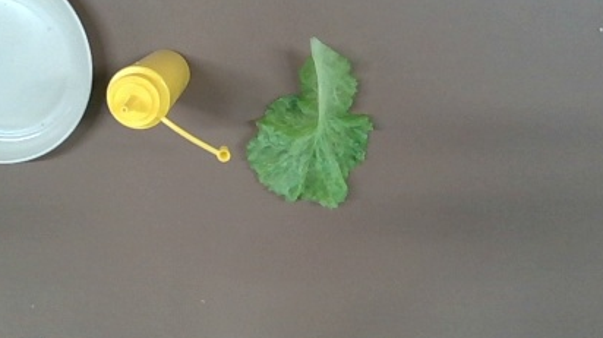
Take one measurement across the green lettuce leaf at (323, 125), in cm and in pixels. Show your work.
Real size ≈ 13.7 cm
Edges: (279, 193), (355, 79)
Size in the image = √((355 - 279)² + (193 - 79)²) = 137 px
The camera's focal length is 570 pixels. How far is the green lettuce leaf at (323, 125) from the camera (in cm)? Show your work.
Depth = focal length · real size / size in the image = 570 · 13.7 / 137 = 57.0 cm
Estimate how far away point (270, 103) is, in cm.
56.2
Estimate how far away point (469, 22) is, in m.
0.535
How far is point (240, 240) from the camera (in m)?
0.606
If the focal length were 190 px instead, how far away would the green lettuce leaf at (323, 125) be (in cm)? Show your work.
Depth = focal length · real size / size in the image = 190 · 13.7 / 137 = 19.0 cm
